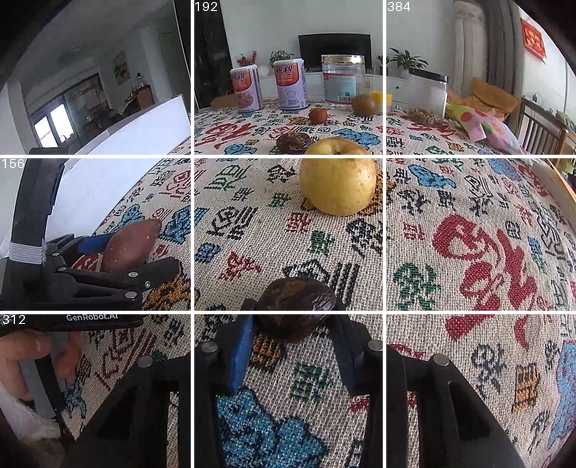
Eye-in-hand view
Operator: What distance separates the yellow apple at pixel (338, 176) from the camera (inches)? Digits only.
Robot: 5.8
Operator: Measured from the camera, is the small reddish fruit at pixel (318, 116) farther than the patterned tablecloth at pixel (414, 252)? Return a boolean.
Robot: true
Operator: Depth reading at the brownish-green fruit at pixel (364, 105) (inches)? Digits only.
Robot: 13.1
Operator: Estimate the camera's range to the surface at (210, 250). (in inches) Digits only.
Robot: 6.7
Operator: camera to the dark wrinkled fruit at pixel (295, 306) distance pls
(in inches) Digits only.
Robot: 4.0
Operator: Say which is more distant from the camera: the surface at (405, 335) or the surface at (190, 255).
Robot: surface at (190, 255)
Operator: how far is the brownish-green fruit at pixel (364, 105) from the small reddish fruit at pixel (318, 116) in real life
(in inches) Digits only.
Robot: 4.0
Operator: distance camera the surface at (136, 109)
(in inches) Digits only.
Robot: 104.4
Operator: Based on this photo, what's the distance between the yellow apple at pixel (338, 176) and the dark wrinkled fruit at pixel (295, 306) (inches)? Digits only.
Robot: 3.7
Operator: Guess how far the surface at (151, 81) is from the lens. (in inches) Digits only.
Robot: 100.2
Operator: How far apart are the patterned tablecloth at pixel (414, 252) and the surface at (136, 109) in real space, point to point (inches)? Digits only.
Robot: 179.2
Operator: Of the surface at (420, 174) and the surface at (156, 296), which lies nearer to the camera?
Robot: surface at (156, 296)
